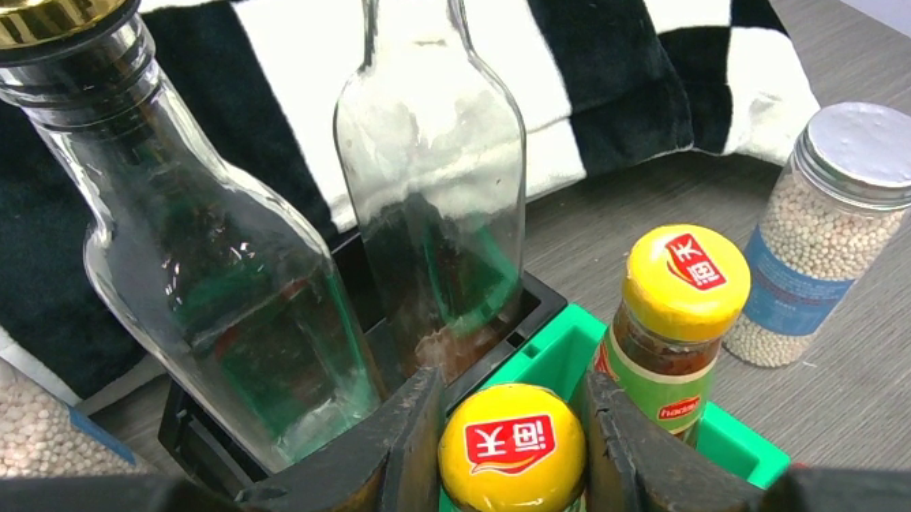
Would the jar at pixel (859, 172) make it through a 8.6 cm-wide passage? (Y/N) Y
Give the depth of the jar at pixel (859, 172) relative to the camera. Answer in a sentence. Seen from the camera, the jar at pixel (859, 172) lies at a depth of 24.2 cm.
Looking at this photo, what's the depth of the yellow-capped sauce bottle at pixel (510, 452)? Answer in a sentence. From the lens, the yellow-capped sauce bottle at pixel (510, 452) is about 12.4 cm away.
how big is the jar at pixel (859, 172) lengthwise
Answer in a sentence. The estimate for the length of the jar at pixel (859, 172) is 15.3 cm.
